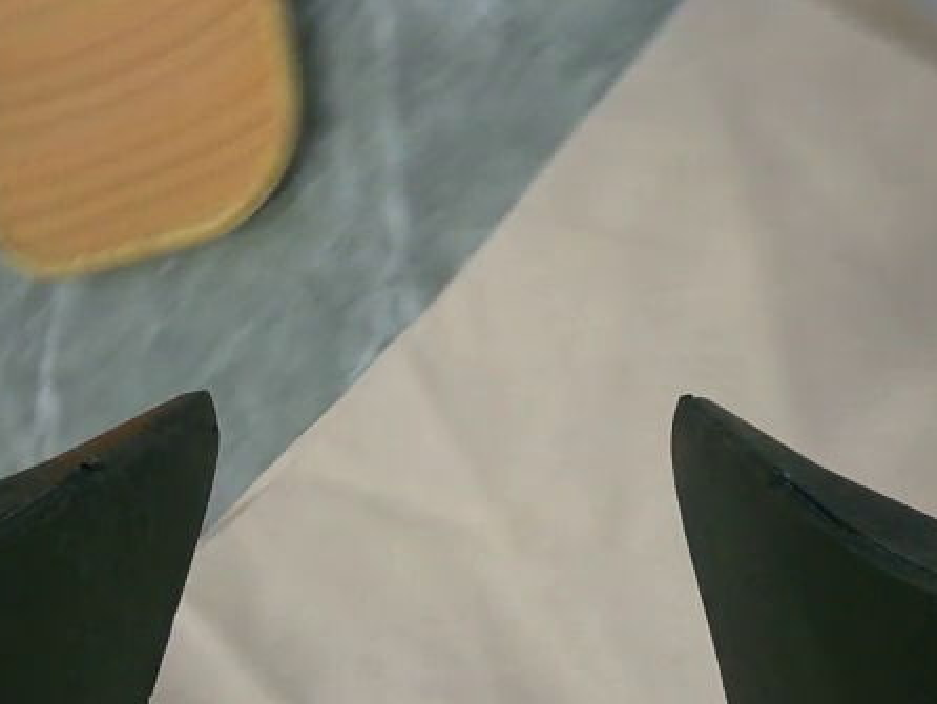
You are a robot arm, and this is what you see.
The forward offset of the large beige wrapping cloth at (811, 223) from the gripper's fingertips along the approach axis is 15.1 cm.
